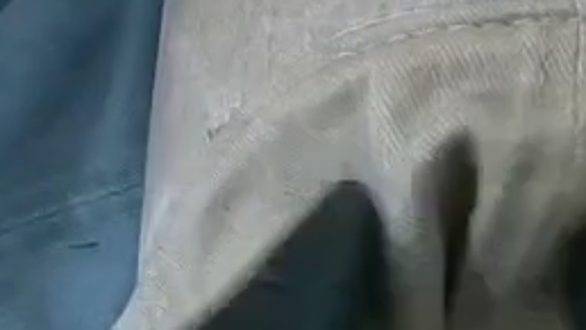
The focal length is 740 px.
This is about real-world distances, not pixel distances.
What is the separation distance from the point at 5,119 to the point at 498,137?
0.390 feet

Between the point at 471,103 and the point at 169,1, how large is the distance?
0.081 metres

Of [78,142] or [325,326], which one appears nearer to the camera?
[325,326]

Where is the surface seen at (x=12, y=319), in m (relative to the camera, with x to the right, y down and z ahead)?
(-0.060, 0.033, 0.178)

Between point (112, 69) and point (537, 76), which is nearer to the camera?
point (537, 76)

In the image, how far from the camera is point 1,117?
16.7 cm

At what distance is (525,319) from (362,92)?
0.116 ft

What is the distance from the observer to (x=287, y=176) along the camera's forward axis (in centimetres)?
10.2

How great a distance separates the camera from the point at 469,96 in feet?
0.272

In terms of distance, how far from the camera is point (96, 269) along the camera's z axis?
0.168 metres

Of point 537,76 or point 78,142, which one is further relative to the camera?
point 78,142

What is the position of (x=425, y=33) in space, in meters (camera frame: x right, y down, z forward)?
(0.016, -0.016, 0.087)

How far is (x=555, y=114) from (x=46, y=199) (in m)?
0.120

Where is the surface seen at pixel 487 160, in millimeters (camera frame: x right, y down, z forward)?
(22, 0, 82)

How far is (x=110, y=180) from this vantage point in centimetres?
16.2

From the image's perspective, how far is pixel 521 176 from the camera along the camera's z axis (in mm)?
81

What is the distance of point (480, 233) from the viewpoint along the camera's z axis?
0.282ft

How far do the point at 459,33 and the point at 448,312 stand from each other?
3.5 centimetres

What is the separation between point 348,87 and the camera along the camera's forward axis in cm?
9.3

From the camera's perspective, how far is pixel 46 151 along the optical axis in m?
0.166
